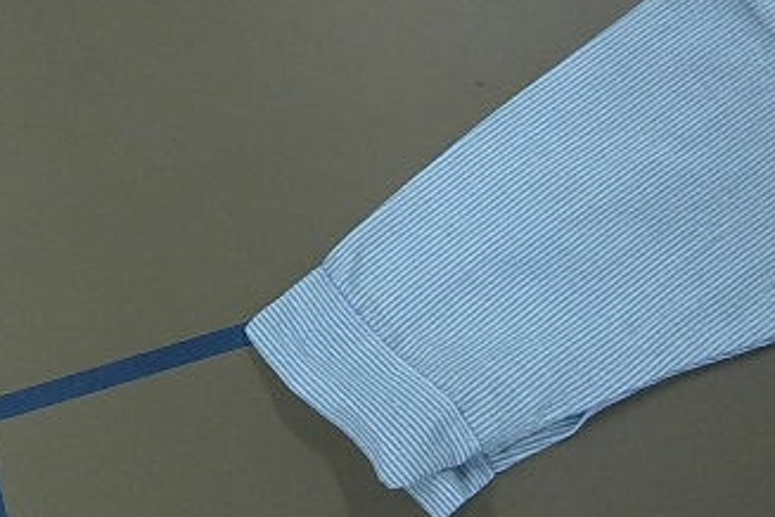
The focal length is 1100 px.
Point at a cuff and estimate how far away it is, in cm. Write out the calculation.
Position in the image: (321, 347)
Endpoints: (278, 299), (468, 494)
Size in the image = √((468 − 278)² + (494 − 299)²) = 272 px
Actual size ≈ 11.3 cm
Distance = focal length × actual size / size in the image = 1100 × 11.3 / 272 = 45.7 cm
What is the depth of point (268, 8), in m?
0.514
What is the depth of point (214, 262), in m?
0.483
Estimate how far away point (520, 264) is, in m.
0.487
